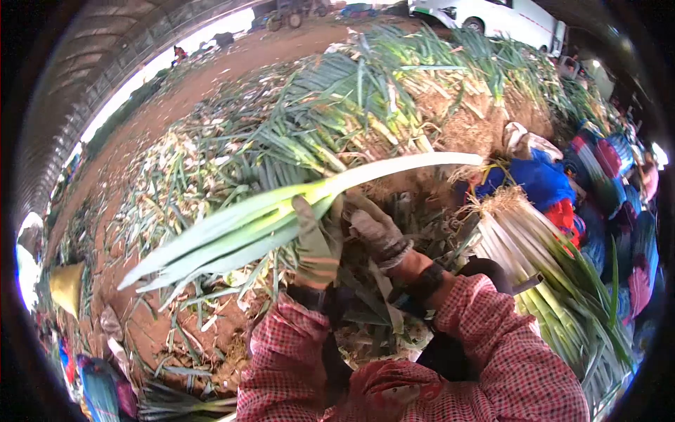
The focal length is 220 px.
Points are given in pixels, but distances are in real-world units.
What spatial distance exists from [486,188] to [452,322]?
86.5 centimetres

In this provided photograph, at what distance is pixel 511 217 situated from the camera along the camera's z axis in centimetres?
53.7

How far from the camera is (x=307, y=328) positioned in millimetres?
276

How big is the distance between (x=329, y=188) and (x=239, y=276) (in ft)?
2.276

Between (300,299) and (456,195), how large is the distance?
2.912ft

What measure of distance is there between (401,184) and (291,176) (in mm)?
506

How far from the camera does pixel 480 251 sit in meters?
0.594

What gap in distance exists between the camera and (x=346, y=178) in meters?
0.339

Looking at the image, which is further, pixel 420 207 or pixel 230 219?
pixel 420 207

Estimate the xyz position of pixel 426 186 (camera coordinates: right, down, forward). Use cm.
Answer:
(36.5, -13.9, 90.8)

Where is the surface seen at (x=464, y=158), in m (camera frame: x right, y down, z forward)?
(0.259, -0.128, 0.404)

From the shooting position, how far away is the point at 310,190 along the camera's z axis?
33.4 centimetres

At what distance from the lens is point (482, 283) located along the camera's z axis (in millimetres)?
282

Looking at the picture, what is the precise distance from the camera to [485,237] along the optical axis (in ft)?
1.804

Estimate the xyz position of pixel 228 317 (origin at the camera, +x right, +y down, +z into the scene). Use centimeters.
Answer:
(-49.0, 41.7, 74.3)

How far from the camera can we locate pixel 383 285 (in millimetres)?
727

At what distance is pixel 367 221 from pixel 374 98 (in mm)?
747

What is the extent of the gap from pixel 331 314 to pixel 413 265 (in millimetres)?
468

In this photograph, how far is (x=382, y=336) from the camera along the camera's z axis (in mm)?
637
